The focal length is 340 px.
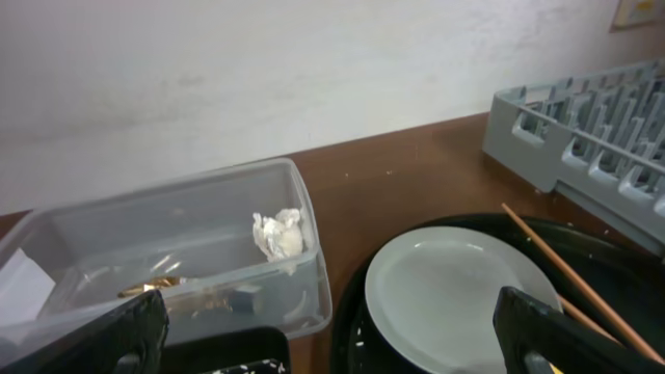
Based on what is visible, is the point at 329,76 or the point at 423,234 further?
the point at 329,76

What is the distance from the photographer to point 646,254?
377mm

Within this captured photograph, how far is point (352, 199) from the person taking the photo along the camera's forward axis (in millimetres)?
524

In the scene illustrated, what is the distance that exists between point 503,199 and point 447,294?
207mm

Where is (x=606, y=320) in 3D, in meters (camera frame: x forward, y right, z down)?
(0.318, 0.261, 0.126)

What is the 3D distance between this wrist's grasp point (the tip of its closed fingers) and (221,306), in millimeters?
229

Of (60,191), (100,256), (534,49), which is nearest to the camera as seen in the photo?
(100,256)

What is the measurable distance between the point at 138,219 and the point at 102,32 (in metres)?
0.286

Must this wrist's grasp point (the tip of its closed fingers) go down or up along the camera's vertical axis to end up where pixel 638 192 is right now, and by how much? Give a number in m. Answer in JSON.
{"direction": "up", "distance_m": 0.028}

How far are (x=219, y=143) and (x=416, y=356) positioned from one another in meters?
0.486

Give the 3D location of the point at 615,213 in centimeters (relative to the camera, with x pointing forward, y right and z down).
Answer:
(40.8, 34.5, 3.1)

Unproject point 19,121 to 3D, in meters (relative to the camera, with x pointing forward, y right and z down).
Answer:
(0.512, -0.481, -0.103)

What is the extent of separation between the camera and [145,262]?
0.439m

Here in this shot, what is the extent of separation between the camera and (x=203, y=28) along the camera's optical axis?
0.518 meters

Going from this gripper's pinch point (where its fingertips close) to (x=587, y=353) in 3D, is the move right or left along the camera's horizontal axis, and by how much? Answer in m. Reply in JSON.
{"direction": "right", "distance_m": 0.049}

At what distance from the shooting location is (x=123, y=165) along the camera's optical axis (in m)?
0.590

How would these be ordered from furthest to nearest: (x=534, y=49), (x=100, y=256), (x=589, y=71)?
1. (x=589, y=71)
2. (x=534, y=49)
3. (x=100, y=256)

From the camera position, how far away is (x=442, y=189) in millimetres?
528

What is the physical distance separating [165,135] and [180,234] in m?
0.215

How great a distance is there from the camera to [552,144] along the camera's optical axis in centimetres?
46.8

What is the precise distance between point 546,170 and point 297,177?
0.361 m

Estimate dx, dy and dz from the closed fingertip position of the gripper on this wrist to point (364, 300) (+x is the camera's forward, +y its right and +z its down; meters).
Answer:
(0.261, 0.034, 0.086)

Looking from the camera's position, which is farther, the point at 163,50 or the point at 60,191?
the point at 60,191

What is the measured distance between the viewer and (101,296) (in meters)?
0.396

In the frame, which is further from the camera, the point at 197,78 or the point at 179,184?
the point at 197,78

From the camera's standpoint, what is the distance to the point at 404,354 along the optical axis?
0.290 m

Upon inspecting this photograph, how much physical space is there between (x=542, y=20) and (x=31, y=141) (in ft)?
3.124
